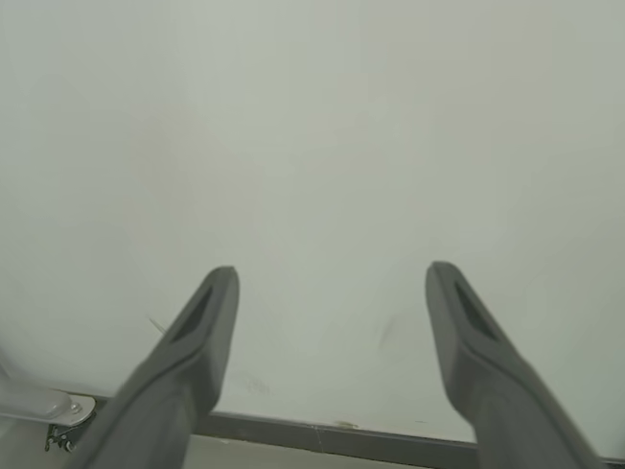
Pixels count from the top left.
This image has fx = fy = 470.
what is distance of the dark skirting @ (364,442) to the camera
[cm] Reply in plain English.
Approximately 52.2cm.
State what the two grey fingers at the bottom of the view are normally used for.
They are normally used for gripping and holding objects.
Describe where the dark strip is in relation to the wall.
The dark strip runs along the bottom of the pale wall.
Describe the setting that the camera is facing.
The camera is facing a plain, pale indoor wall with a few faint marks, with a light floor at its base.
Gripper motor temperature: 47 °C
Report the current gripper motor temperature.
47 °C
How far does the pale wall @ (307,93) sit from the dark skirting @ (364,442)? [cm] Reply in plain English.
It comes to 38.5cm.
